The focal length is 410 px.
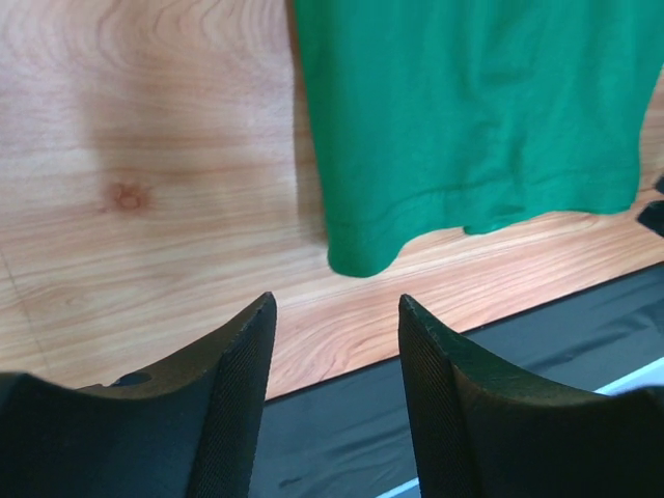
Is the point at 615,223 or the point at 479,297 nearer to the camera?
the point at 479,297

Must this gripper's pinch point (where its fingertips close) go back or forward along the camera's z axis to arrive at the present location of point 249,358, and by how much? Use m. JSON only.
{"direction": "back", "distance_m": 0.043}

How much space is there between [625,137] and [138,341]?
0.265 meters

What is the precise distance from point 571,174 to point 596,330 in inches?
6.07

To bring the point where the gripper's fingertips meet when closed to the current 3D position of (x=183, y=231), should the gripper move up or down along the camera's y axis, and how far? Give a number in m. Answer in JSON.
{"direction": "up", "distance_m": 0.028}

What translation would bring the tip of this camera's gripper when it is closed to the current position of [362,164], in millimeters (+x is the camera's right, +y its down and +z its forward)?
(10, -54, 5)

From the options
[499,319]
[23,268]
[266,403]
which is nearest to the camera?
[23,268]

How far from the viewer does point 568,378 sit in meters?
0.320

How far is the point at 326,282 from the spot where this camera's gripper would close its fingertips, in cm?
4.0

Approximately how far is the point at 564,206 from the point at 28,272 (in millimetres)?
249

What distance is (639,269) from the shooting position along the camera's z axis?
12.04 inches

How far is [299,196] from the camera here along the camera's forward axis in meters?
0.164

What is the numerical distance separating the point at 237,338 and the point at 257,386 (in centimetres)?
2.5

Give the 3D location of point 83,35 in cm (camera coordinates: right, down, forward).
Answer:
(-7.3, -6.2, 11.5)

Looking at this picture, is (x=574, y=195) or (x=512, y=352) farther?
(x=512, y=352)

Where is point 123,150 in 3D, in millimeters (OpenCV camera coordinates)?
(-70, -33, 131)

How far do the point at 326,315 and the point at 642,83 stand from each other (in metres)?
0.208

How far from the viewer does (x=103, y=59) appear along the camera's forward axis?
11.9 centimetres

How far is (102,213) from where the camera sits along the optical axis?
5.38 inches

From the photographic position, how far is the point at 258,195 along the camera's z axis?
0.157m

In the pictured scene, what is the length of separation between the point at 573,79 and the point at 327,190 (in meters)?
0.138

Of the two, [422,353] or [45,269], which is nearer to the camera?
[422,353]

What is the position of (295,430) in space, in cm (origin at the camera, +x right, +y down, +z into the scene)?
(-2.4, 9.7, 21.9)

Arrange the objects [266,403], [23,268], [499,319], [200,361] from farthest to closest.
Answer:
[499,319]
[266,403]
[23,268]
[200,361]

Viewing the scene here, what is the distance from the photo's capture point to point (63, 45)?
114 mm

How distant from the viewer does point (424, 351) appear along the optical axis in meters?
0.104

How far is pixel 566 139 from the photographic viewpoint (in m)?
0.208
